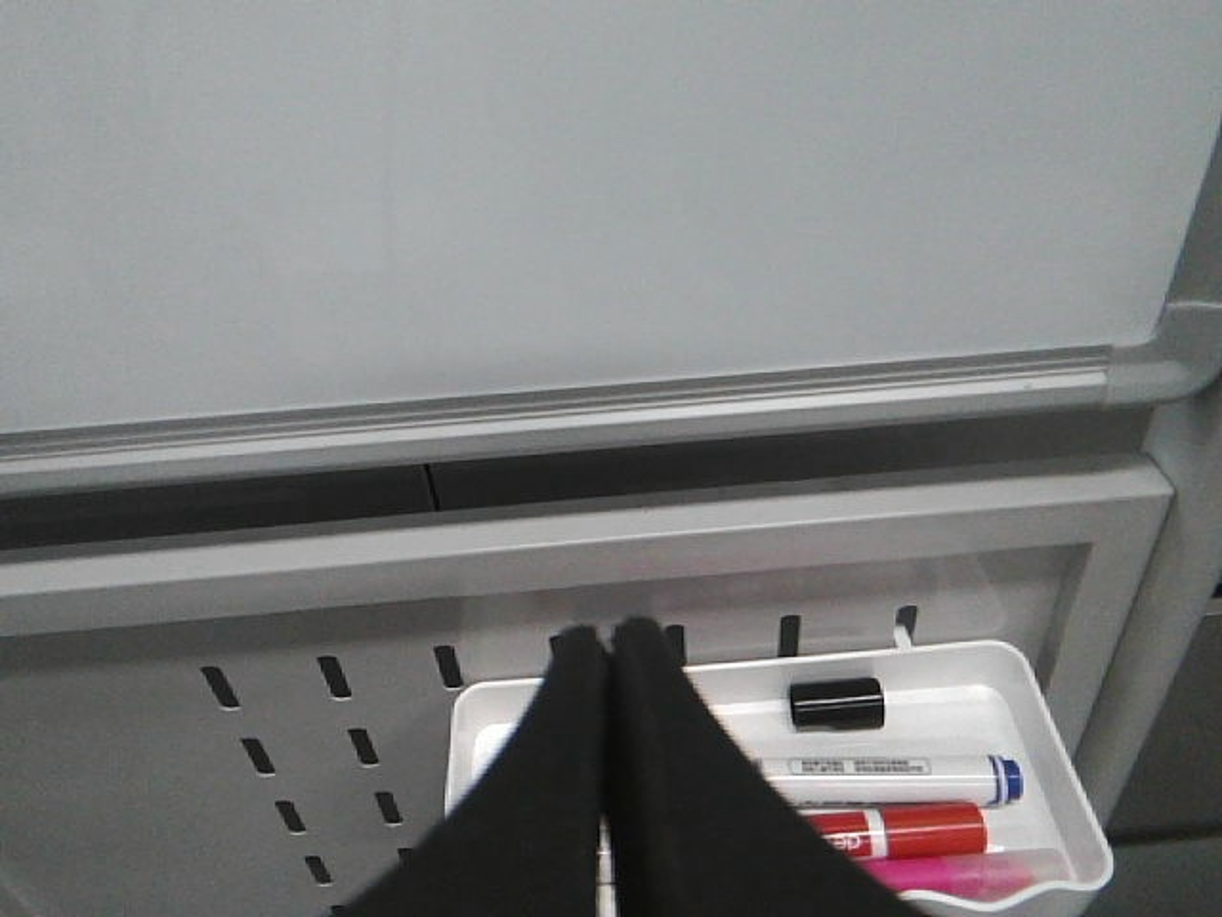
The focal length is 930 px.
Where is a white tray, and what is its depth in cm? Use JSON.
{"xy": [1032, 698], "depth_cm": 36.2}
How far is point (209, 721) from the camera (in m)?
0.38
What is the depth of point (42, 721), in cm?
36.9
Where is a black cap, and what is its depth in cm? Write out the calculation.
Position in the image: (839, 705)
Edge pixels: (789, 703), (886, 703)
Apparent size = 886 - 789 = 97 px
Actual size ≈ 3.7 cm
Depth = focal length * actual size / apparent size = 930 * 3.7 / 97 = 35.5 cm
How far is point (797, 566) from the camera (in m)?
0.34
